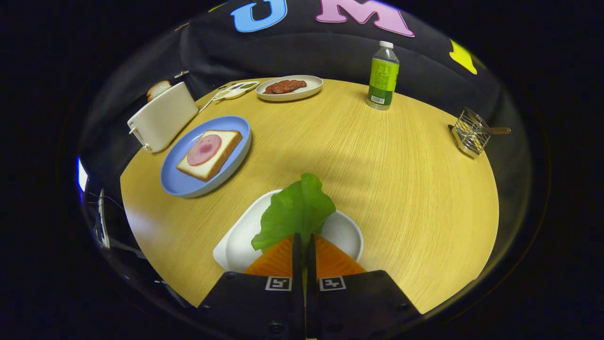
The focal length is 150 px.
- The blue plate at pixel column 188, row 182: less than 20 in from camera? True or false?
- True.
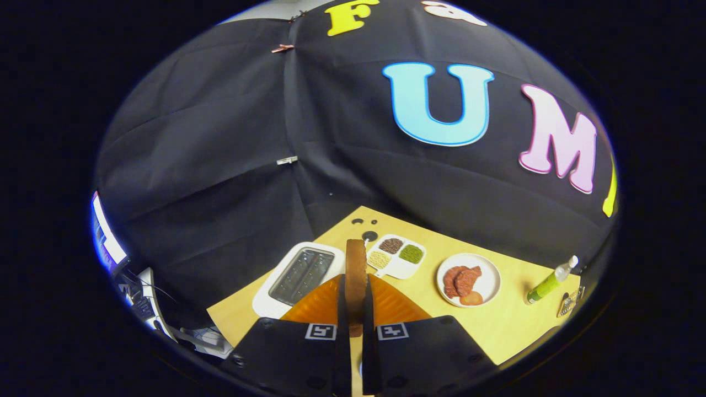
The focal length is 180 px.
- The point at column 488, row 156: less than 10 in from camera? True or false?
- False.
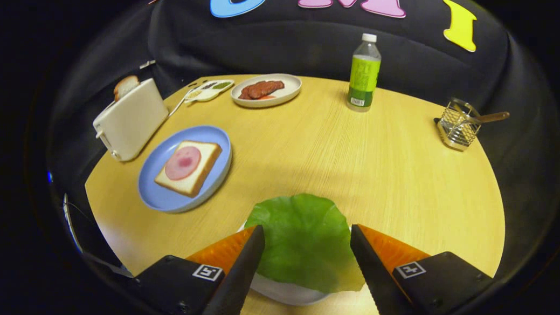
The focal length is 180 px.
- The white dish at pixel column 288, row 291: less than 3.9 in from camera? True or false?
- False.
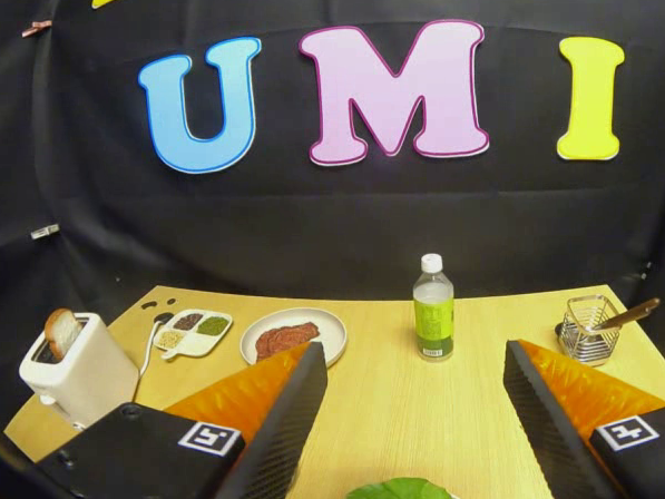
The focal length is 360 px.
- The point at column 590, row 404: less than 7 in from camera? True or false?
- True.
